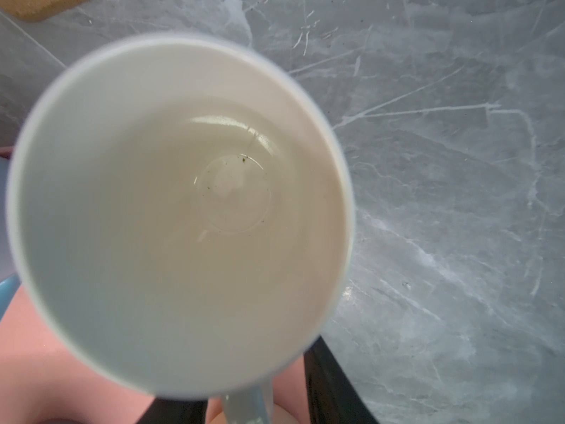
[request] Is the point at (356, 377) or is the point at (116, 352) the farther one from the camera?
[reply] point at (356, 377)
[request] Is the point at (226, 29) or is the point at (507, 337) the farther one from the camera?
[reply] point at (507, 337)
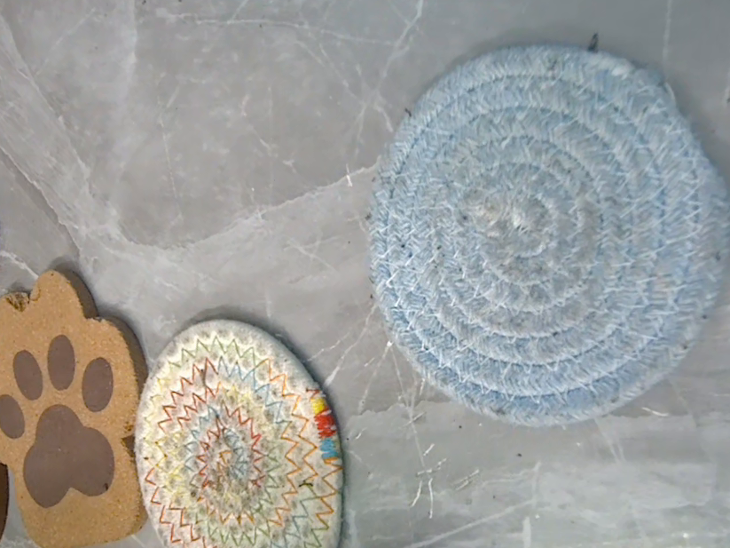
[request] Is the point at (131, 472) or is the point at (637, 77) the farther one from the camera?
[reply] point at (131, 472)
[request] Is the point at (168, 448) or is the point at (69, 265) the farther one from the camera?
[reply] point at (69, 265)
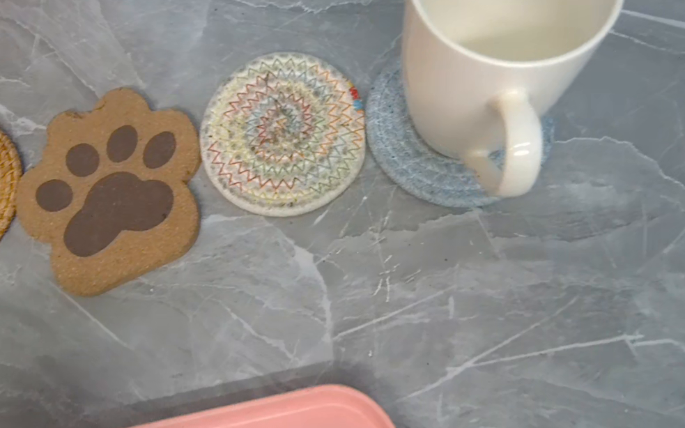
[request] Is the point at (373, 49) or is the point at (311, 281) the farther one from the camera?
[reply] point at (373, 49)
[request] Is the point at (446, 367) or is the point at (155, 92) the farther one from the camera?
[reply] point at (155, 92)
